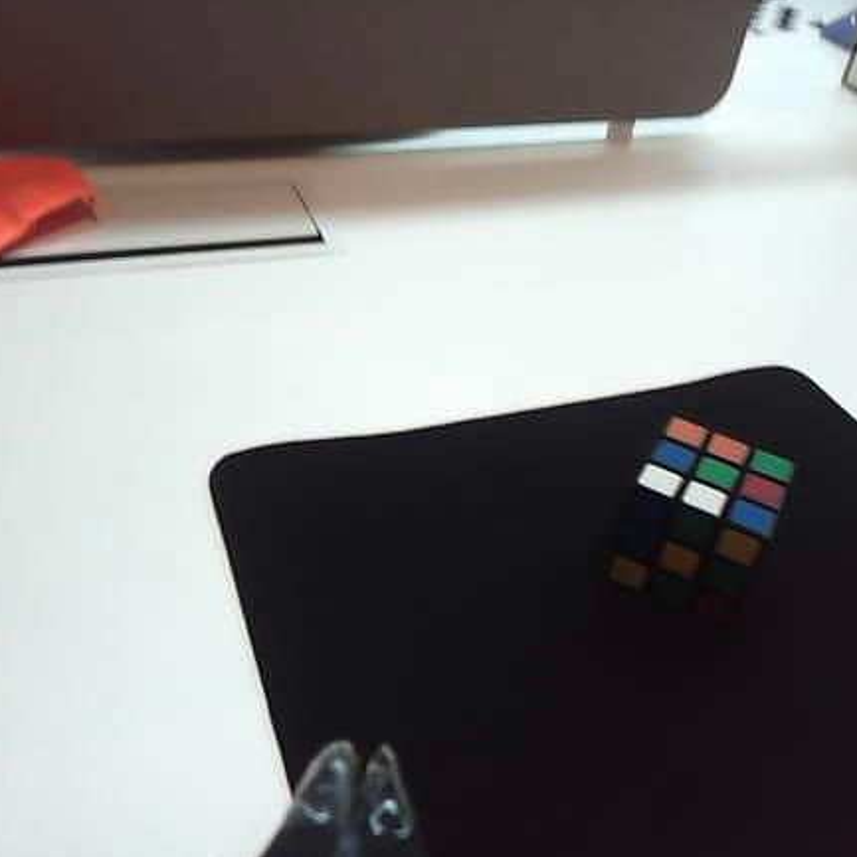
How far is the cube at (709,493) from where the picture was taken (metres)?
The cube at (709,493) has a depth from the camera of 0.376 m.
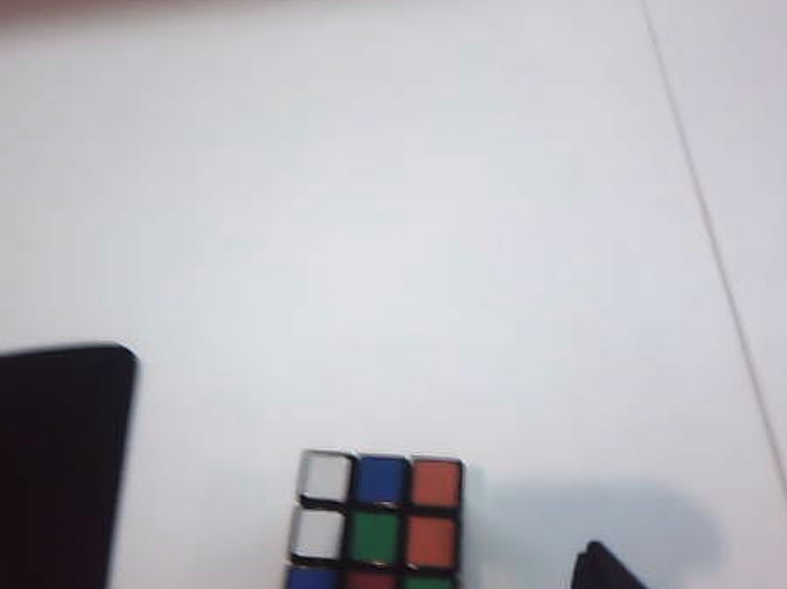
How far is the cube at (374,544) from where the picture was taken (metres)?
The cube at (374,544) has a depth from the camera of 0.264 m.
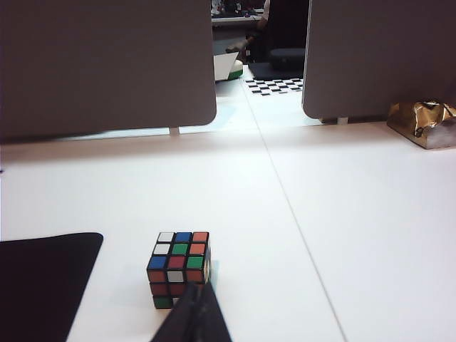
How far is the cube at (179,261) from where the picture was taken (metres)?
The cube at (179,261) has a depth from the camera of 0.327 m.
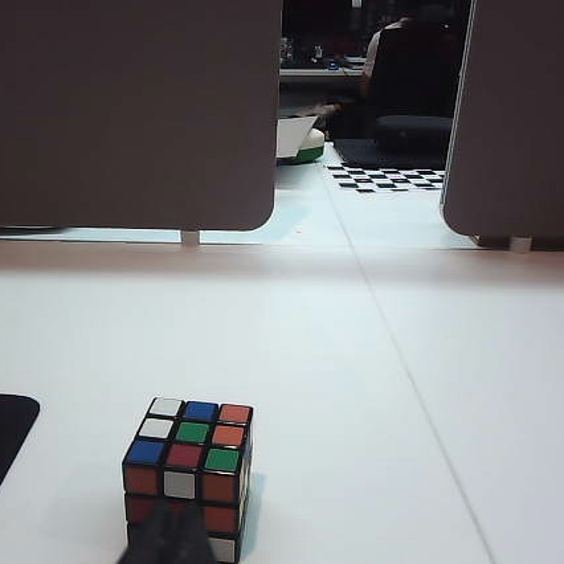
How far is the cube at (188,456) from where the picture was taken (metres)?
The cube at (188,456) has a depth from the camera of 0.291 m.
